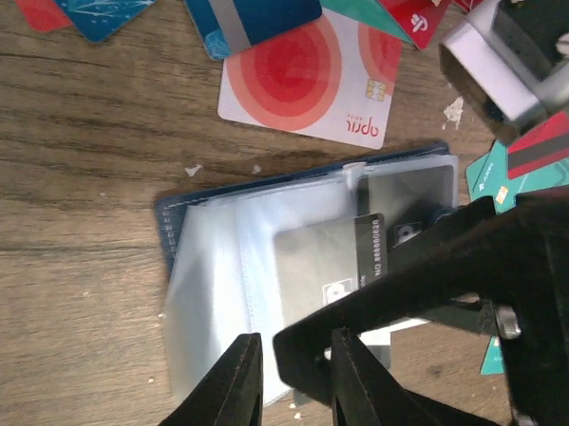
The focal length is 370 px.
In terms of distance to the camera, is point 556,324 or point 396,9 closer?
point 556,324

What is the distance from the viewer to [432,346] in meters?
0.241

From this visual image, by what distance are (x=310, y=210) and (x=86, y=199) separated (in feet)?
0.279

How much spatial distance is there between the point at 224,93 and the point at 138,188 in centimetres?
5.0

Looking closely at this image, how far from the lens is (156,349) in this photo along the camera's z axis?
0.157 meters

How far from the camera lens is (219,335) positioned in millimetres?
147

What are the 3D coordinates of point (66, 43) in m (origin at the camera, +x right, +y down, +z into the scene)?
(-0.071, -0.055, 0.123)

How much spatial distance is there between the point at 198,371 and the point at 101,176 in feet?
0.280

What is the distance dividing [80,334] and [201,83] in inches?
4.21

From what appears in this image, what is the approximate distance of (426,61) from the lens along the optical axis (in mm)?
189

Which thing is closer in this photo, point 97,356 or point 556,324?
point 556,324

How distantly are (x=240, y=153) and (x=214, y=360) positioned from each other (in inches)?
3.33

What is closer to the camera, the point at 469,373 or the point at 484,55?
the point at 484,55

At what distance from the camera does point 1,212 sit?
0.124 metres

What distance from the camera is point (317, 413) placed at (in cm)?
20.7

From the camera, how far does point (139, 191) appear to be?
0.465ft

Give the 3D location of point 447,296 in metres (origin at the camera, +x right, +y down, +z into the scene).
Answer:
(0.034, 0.017, 0.075)

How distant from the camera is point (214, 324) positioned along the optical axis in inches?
5.75

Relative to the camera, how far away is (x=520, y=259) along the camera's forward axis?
6.5 centimetres

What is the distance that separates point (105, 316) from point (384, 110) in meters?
0.154

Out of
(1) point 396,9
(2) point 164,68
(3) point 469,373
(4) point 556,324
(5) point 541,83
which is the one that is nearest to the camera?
(4) point 556,324

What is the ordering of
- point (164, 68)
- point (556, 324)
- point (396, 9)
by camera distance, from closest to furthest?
point (556, 324) → point (164, 68) → point (396, 9)

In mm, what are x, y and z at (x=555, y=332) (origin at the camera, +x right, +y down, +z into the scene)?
(47, 21, 63)
